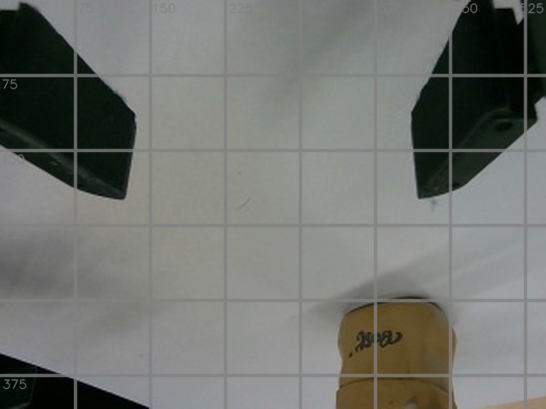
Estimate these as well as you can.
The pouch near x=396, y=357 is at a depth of 0.23 m.
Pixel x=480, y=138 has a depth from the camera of 0.07 m.
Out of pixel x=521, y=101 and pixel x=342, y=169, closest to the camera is pixel x=521, y=101.
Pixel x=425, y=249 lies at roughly 0.22 m from the camera.
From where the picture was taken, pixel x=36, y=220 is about 0.28 m away.
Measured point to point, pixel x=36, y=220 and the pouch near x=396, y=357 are 0.27 m apart.
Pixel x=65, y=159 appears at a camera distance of 0.08 m.
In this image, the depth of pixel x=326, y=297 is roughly 0.28 m.
